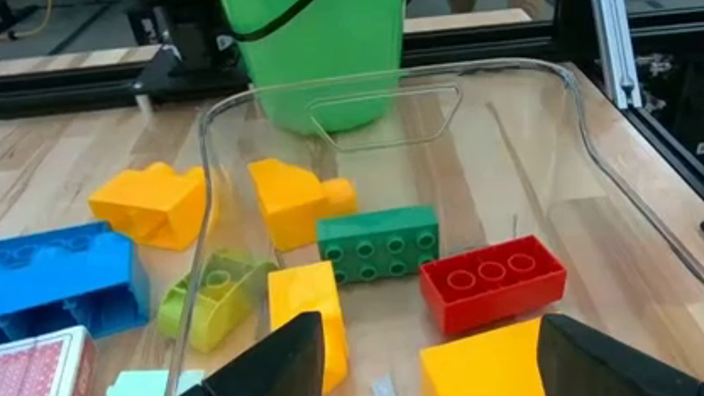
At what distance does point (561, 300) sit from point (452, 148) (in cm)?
17.4

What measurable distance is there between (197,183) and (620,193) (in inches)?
10.83

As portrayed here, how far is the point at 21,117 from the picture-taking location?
0.563m

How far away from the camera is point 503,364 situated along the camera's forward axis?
8.04 inches

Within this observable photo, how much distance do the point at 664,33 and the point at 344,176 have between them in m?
0.365

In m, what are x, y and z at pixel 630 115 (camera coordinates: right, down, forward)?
(0.227, -0.067, 0.439)

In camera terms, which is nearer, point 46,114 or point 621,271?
point 621,271

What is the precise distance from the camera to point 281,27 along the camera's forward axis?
0.395m

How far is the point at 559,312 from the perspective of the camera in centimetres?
27.0

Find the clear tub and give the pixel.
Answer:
(190, 324)

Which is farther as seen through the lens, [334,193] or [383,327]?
[334,193]

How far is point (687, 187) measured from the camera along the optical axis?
349 millimetres

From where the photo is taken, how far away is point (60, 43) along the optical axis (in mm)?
3580

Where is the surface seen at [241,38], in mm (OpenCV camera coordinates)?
(-80, -116, 418)

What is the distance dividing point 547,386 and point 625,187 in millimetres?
302

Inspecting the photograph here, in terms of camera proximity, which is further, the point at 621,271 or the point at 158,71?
the point at 158,71

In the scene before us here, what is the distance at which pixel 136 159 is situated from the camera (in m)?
0.460

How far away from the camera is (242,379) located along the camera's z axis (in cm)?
7.3
